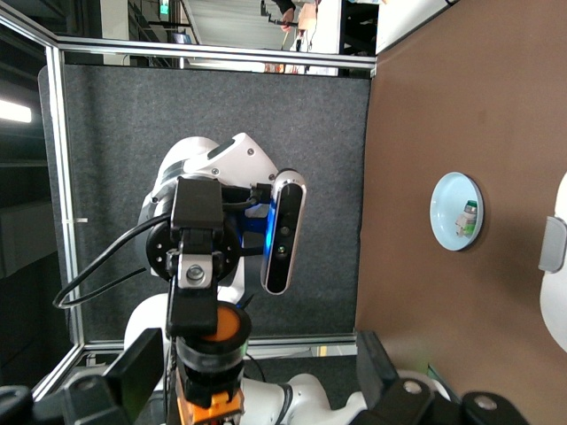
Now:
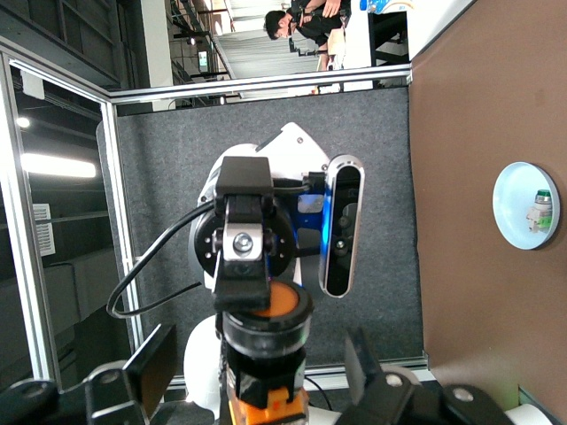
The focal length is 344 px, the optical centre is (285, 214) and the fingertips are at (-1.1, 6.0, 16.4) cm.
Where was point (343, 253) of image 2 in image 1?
[283, 257]
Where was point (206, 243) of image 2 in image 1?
[158, 248]
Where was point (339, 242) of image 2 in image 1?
[280, 247]
